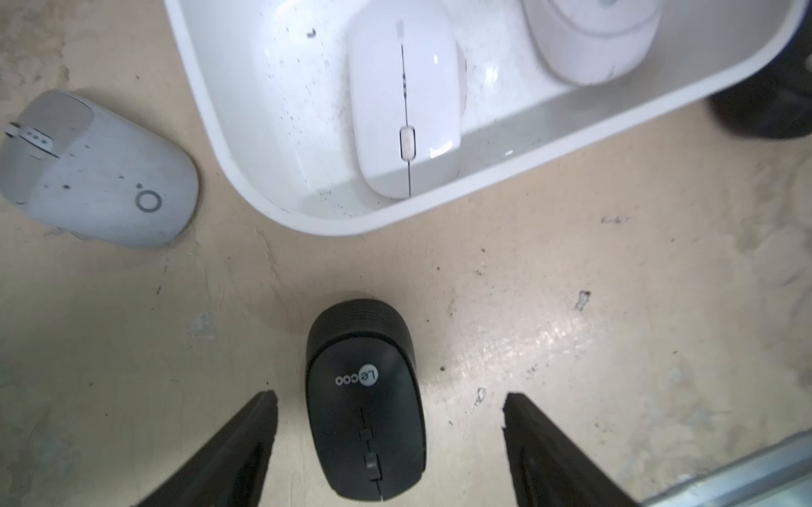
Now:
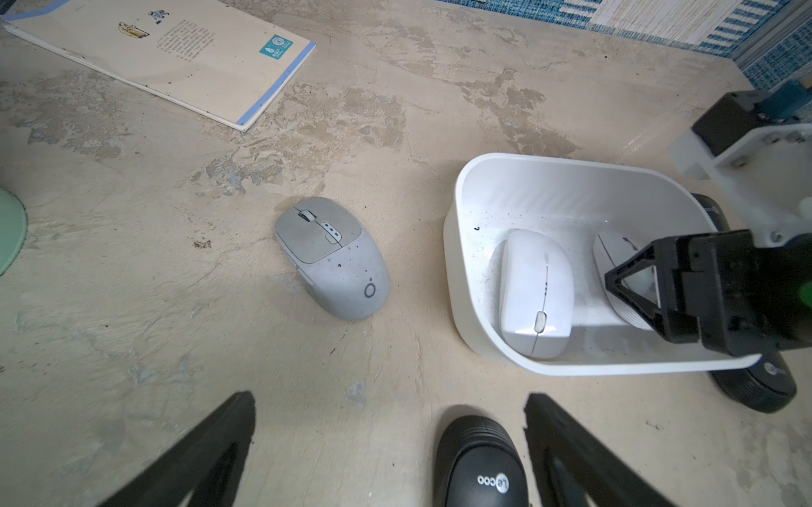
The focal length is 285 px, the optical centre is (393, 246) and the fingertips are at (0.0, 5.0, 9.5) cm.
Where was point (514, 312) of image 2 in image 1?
[371, 145]
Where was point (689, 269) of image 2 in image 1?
out of view
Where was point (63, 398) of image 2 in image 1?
out of view
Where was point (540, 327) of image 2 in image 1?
[409, 151]
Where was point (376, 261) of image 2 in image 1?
[142, 156]
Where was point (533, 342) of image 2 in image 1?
[406, 176]
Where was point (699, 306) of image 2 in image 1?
out of view
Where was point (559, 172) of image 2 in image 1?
out of view
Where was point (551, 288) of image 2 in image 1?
[415, 82]
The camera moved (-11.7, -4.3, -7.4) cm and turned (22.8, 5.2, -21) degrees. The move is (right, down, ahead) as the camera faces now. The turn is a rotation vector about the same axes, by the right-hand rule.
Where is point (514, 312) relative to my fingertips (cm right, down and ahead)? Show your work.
Same point in image 1: (371, 145)
Lens distortion: small
Without the rotation = (371, 145) rotated by (-22.8, -5.2, 21) degrees = (363, 254)
Shift in x = 363 - 514 = -151 px
Pixels from centre = 363 - 393 = -30 px
Depth = (focal length * move right - pixels from centre * move ahead) / shift = (285 * (-11.7) - (-30) * (-7.4)) / (-151) = (-3334.5 - 222) / (-151) = -3556.5 / (-151) = 23.6 cm
Right of the camera ≈ 10.0 cm
Down from the camera ≈ 5.1 cm
Offset = (right, down, depth) - fingertips = (10.0, 5.1, 23.6) - (0.0, 5.0, 9.5) = (10.0, 0.1, 14.1) cm
Between the fingers? no
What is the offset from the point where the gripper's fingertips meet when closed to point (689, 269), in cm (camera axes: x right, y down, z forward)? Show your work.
Same point in image 1: out of view, so can't triangulate
Depth ≈ 17.9 cm
Right of the camera ≈ 18.8 cm
Down from the camera ≈ 1.4 cm
Offset = (right, down, depth) - fingertips = (18.8, 1.4, 17.9) - (0.0, 5.0, 9.5) = (18.8, -3.6, 8.4) cm
Between the fingers? no
